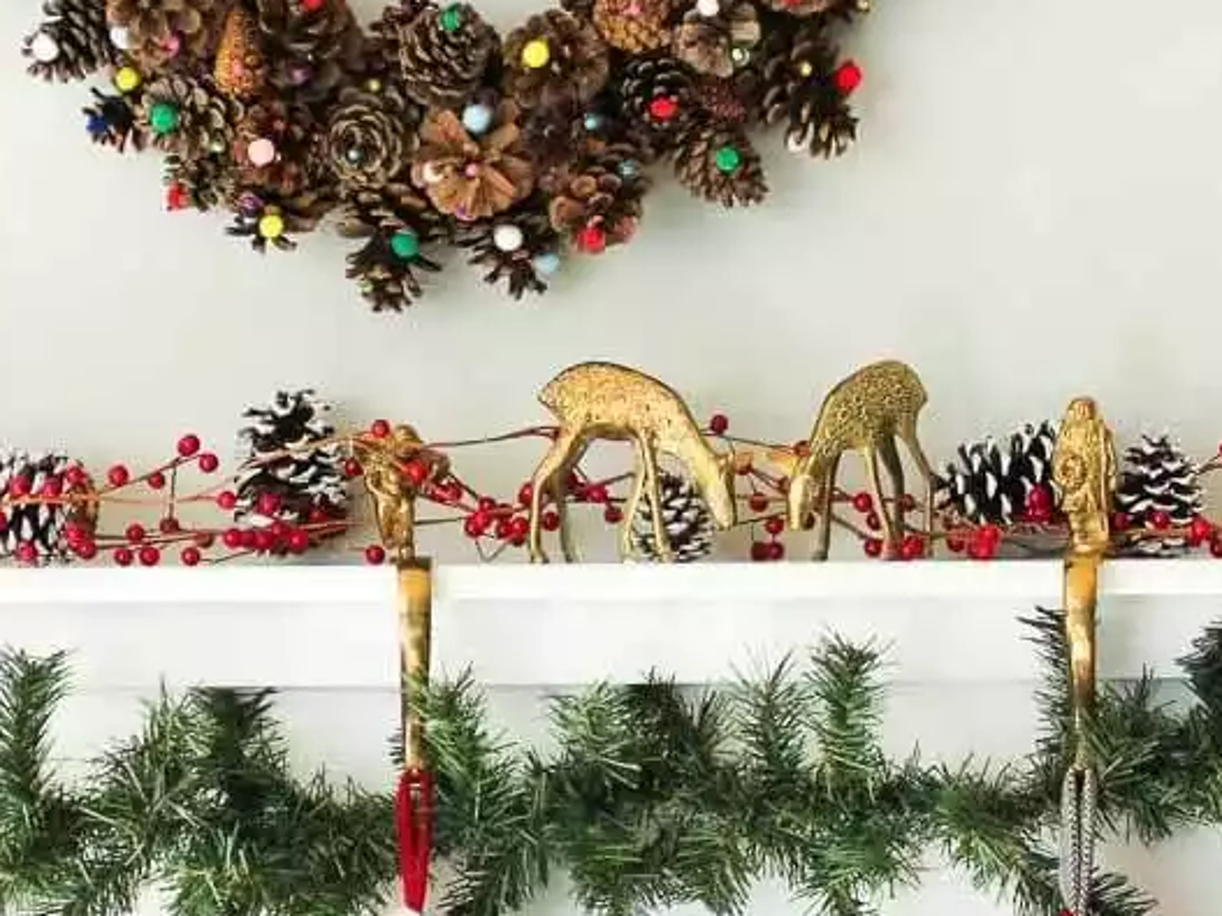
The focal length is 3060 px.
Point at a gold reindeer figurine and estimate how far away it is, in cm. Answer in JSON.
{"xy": [627, 425], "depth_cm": 148.2}
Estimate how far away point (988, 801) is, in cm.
142.9
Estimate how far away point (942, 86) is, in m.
1.653
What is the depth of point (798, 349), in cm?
165.0
